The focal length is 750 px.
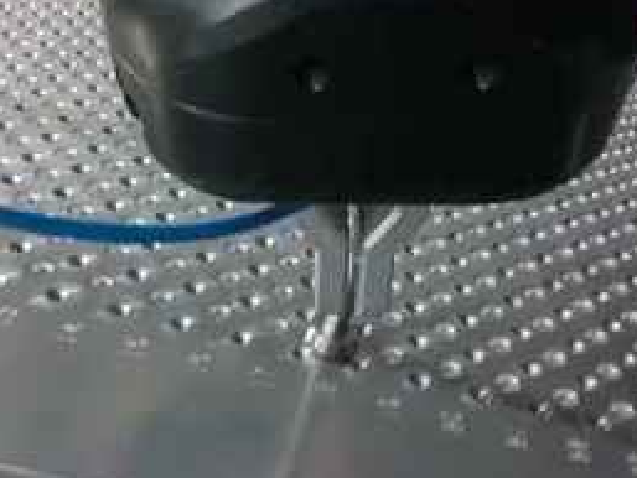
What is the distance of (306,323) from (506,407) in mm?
71

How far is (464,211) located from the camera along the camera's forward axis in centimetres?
35.7

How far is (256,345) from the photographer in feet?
0.794

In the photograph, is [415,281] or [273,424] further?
[415,281]

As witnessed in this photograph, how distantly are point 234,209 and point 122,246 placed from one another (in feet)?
0.182

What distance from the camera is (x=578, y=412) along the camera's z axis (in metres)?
0.253

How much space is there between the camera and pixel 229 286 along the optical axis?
0.868ft

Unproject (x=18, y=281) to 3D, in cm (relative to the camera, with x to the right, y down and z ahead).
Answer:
(-9.7, 1.4, 24.1)

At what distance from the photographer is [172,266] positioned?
0.271 metres

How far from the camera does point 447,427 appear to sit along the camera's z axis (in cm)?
23.2

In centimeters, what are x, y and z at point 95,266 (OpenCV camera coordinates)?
(-7.7, 0.9, 25.6)

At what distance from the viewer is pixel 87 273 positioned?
252 mm

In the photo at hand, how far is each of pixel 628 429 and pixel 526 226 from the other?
12.7 cm

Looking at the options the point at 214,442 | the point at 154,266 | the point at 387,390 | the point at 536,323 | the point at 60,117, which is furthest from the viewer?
the point at 60,117

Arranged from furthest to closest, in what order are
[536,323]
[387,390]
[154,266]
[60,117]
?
[60,117], [536,323], [154,266], [387,390]

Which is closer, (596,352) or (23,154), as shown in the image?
(596,352)

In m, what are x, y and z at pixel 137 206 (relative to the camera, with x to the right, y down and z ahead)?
(-0.071, -0.013, 0.293)

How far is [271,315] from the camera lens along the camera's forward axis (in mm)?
257

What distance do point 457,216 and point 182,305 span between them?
6.00 inches

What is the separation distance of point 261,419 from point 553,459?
0.090m

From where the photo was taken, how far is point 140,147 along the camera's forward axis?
334 mm

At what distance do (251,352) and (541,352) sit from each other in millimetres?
109

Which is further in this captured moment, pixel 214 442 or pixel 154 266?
pixel 154 266
